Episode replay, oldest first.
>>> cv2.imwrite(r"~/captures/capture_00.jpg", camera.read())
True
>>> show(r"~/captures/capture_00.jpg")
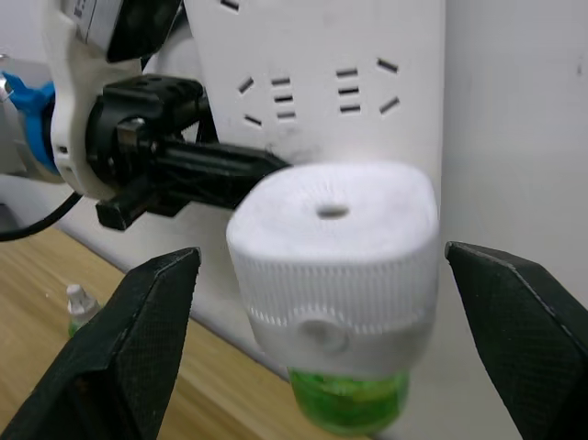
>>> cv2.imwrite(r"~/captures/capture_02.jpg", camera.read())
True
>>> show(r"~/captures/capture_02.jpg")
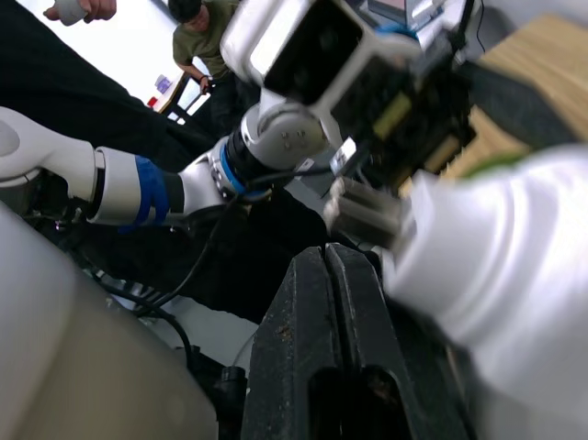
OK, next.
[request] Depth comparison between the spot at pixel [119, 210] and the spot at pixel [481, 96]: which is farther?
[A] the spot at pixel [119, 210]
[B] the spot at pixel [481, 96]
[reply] [A] the spot at pixel [119, 210]
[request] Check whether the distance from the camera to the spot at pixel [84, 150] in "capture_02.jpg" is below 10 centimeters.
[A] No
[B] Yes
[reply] [A] No
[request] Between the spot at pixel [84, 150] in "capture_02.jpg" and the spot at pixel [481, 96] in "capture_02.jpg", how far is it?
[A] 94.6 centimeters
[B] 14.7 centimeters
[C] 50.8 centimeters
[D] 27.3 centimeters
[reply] [D] 27.3 centimeters
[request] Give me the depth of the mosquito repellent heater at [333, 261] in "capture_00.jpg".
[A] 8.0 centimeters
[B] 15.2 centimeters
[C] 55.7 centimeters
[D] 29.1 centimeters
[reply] [A] 8.0 centimeters
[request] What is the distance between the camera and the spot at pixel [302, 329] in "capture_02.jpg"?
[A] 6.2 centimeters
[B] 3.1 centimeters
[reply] [A] 6.2 centimeters
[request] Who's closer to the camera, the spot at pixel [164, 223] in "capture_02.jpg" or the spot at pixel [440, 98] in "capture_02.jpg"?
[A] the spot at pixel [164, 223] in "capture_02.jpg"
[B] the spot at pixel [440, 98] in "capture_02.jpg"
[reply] [B] the spot at pixel [440, 98] in "capture_02.jpg"
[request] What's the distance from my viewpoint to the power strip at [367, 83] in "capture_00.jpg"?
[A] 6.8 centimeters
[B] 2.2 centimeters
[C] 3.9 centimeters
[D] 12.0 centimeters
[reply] [D] 12.0 centimeters
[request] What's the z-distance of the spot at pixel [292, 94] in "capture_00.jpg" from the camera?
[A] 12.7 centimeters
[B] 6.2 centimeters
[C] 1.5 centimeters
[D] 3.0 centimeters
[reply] [A] 12.7 centimeters
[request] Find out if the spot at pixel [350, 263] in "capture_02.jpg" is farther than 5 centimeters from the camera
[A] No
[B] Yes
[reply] [B] Yes
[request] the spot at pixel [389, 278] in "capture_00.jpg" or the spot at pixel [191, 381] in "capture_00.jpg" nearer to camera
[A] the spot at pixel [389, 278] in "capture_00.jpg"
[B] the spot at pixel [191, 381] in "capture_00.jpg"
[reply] [A] the spot at pixel [389, 278] in "capture_00.jpg"
